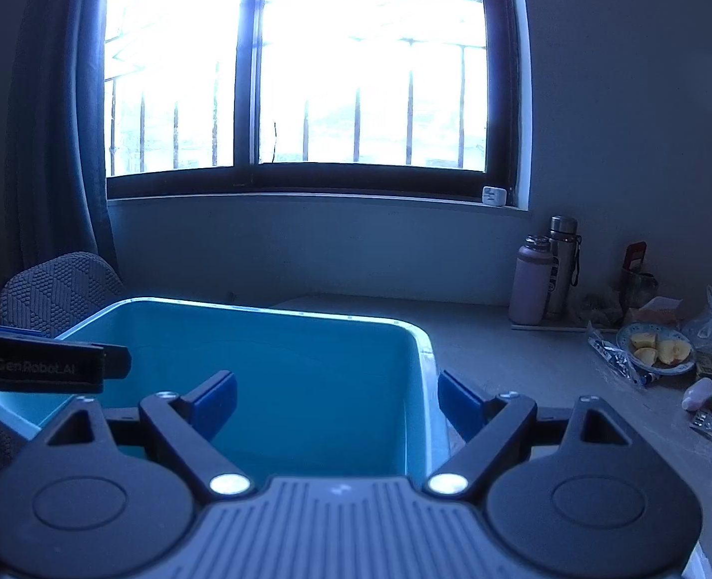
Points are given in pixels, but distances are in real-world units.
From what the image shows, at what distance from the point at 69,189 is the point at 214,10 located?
2.196 ft

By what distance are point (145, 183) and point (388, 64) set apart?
80.2 cm

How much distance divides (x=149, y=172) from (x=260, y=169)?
36.9cm

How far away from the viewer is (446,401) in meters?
0.126

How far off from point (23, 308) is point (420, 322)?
0.846 m

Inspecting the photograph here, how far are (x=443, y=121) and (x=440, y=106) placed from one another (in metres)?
0.043

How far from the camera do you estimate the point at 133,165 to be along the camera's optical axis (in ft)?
3.334

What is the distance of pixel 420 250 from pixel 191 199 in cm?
59.4

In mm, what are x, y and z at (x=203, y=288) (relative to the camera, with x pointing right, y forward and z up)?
(-412, 955, 1)

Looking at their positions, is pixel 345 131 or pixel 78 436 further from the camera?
pixel 345 131

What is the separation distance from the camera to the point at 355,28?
2.780 feet

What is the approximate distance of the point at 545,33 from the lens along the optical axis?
648 millimetres

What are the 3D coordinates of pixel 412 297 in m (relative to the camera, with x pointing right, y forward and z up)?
(0.135, 0.890, -0.018)

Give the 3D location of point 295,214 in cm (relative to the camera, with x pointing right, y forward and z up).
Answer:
(-14.3, 87.0, 17.8)

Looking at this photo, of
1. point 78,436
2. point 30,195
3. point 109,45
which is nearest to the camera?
point 78,436

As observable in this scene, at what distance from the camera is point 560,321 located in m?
0.760

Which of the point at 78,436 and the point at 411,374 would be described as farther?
the point at 411,374

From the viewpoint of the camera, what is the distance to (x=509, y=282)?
83.9 cm

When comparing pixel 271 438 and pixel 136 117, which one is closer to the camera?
pixel 271 438

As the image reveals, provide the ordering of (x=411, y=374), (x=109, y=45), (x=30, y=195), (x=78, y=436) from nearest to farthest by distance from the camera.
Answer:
(x=78, y=436) → (x=411, y=374) → (x=30, y=195) → (x=109, y=45)

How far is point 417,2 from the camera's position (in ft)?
2.639

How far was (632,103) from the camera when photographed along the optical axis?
648 millimetres

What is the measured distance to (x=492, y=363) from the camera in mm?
603
